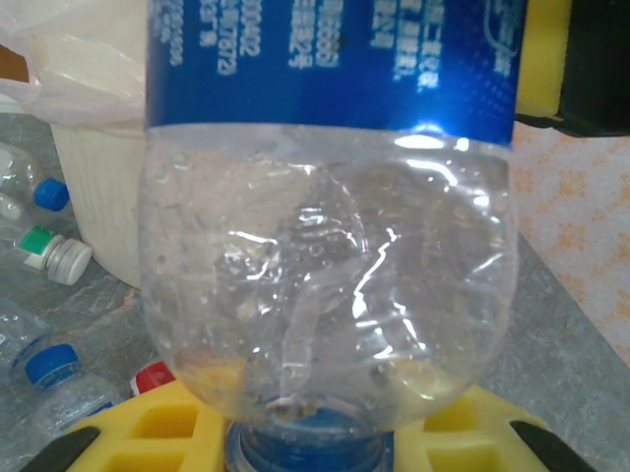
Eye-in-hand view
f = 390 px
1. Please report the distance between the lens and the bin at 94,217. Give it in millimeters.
320 millimetres
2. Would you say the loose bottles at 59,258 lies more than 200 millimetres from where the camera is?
yes
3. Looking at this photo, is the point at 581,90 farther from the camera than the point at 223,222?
yes
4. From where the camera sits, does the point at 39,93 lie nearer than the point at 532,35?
no
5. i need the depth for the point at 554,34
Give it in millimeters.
94 millimetres
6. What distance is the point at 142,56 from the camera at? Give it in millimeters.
178 millimetres
